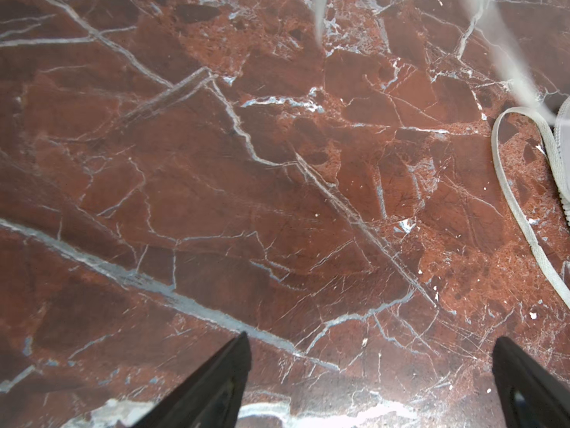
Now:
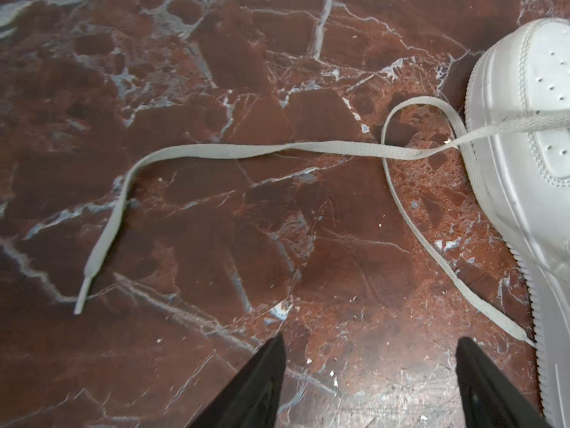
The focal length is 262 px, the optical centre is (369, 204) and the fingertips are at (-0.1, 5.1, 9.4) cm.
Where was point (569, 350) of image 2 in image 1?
out of view
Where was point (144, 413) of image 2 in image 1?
[294, 267]
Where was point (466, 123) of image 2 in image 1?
[556, 136]
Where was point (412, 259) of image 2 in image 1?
[503, 222]
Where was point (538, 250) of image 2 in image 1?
out of view
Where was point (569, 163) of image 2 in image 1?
out of view
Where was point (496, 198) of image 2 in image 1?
out of view
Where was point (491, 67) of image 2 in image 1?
out of view
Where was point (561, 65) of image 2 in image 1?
out of view
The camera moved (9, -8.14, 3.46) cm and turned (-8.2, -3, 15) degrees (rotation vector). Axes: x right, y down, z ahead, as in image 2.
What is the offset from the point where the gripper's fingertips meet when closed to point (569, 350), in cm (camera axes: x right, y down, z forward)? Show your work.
Match in image 1: out of view, so can't triangulate
Depth by eye ≈ 15.1 cm
Right of the camera ≈ 11.6 cm
Down from the camera ≈ 7.9 cm
From the fingertips = (right, down, depth) − fingertips = (11.6, 7.9, 15.1) − (-0.1, 5.1, 9.4) = (11.7, 2.8, 5.7) cm
If I closed now, would that point be between the fingertips? no
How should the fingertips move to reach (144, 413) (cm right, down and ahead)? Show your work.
Match in image 1: (294, 267)
Lens distortion: small
With the camera's turn undone = (294, 267) rotated by (8.2, 3, -15) degrees = (324, 243)
Disparity in x = 324 − 144 = 180 px
Pixels from centre = 324 − 369 = -45 px
Depth = (focal length × move right − pixels from centre × move ahead) ÷ disparity = (262 × 9 − (-45) × 3.46) ÷ 180 = (2358 − (-155.7)) ÷ 180 = 2513.7 ÷ 180 = 14.0 cm
Right of the camera ≈ -12.1 cm
Down from the camera ≈ 10.5 cm
From the fingertips = (right, down, depth) − fingertips = (-12.1, 10.5, 14.0) − (-0.1, 5.1, 9.4) = (-12.0, 5.4, 4.6) cm
If I closed now, would that point be between the fingertips? no
